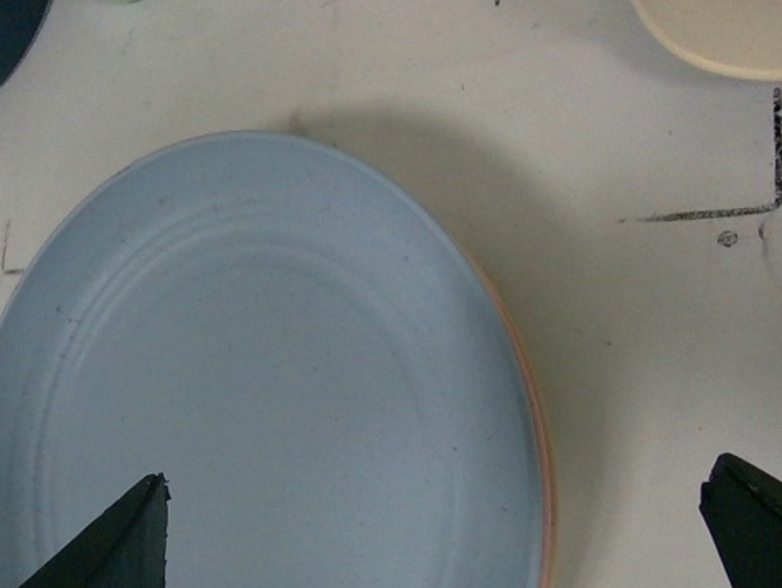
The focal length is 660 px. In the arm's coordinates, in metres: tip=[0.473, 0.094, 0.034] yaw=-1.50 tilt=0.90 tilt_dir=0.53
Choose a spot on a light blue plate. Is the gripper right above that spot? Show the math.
Light blue plate: pixel (249, 324)
Going straight down, the gripper lands at: (531, 490)
Offset right in the picture ≈ -0.105 m
Offset up in the picture ≈ 0.060 m
Picture right, in the arm's axes = (cos(yaw), sin(yaw)) = (cos(-1.50), sin(-1.50)) = (0.071, -0.997)
Picture up, in the arm's axes = (-sin(yaw), cos(yaw)) = (0.997, 0.071)
Move = offset right × picture right + offset up × picture up = -0.105 × (0.071, -0.997) + 0.060 × (0.997, 0.071) = (0.052, 0.109) m
Target = tip + move = (0.473, 0.094) + (0.052, 0.109) = (0.525, 0.203) m
Length of the move = √(0.052² + 0.109²) = 0.121 m
Lined up (within 0.02 m)? 0.121 ≥ 0.02, so no
